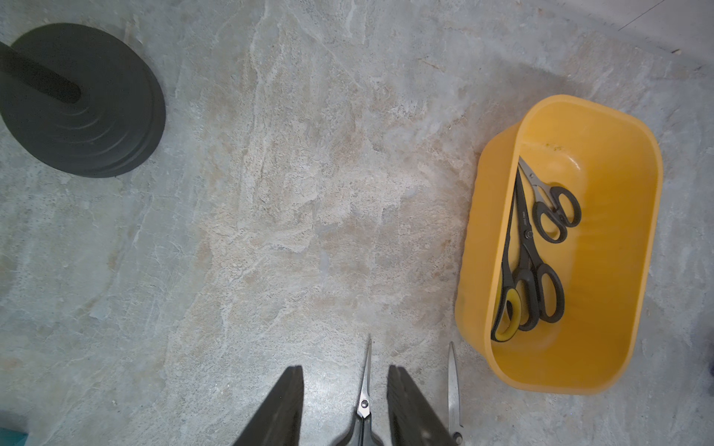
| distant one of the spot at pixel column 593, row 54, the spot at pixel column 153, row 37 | the spot at pixel column 593, row 54 |
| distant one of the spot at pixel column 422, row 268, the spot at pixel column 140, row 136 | the spot at pixel column 422, row 268 |
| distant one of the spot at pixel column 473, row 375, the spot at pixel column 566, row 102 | the spot at pixel column 473, row 375 |
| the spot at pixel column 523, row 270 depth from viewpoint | 276 millimeters |
